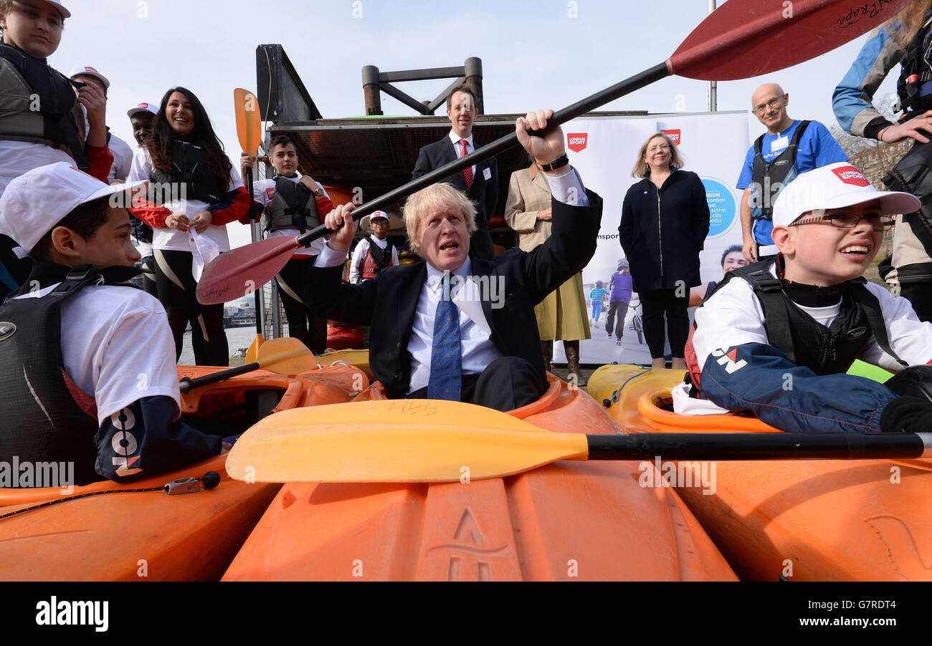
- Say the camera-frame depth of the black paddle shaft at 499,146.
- 1.583 m
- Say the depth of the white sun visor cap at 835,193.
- 1.247 m
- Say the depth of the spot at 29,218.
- 1.091 m
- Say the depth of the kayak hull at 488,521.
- 0.892 m
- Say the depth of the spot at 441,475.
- 0.979 m
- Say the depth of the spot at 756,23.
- 1.498 m
